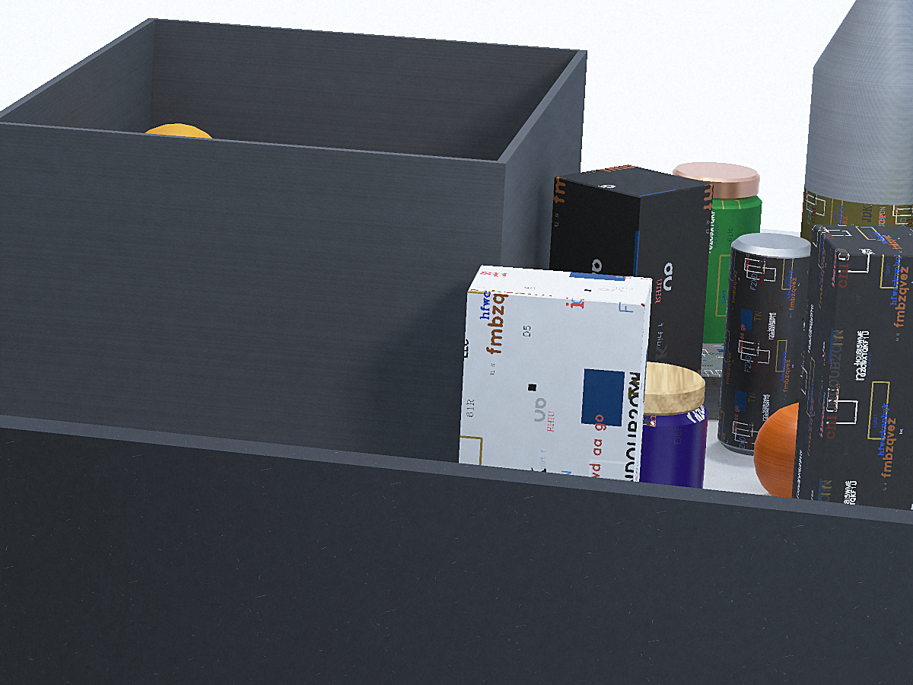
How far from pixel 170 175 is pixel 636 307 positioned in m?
0.29

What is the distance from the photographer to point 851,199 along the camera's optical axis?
217.9cm

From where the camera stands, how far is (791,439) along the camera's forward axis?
2032 millimetres

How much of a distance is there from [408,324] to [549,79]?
0.40m

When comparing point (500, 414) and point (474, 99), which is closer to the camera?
point (500, 414)

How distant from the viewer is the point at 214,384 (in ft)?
6.47

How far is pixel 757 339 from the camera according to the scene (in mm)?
2145

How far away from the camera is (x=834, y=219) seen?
2188 mm

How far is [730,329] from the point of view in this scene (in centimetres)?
215.8

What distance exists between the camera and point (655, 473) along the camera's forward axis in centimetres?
195.3

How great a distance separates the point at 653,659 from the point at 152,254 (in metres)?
0.55

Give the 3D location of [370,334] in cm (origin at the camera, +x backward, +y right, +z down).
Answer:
(-195.0, -4.8, -0.5)

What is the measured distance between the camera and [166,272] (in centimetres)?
195.9

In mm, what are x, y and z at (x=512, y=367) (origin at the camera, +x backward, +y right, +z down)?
(-1858, 30, 13)

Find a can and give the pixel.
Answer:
(761, 334)

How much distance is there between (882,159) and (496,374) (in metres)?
0.42

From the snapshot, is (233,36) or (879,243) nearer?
(879,243)

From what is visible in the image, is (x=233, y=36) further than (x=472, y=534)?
Yes
